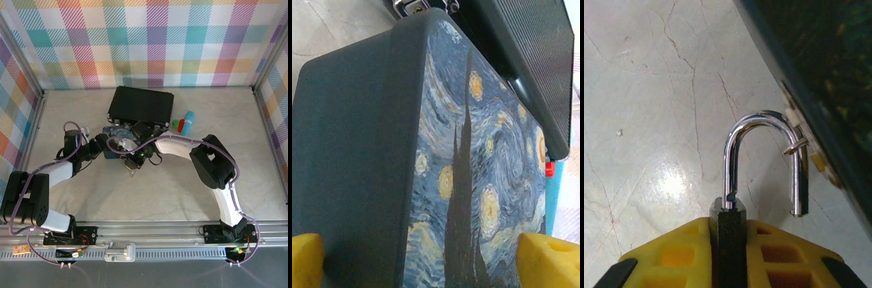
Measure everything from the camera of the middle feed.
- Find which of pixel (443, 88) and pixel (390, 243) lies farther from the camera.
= pixel (443, 88)
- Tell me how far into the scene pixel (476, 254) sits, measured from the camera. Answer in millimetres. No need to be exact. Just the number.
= 114
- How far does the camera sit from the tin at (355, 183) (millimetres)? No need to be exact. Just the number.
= 96
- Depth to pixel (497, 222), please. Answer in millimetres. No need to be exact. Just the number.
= 133
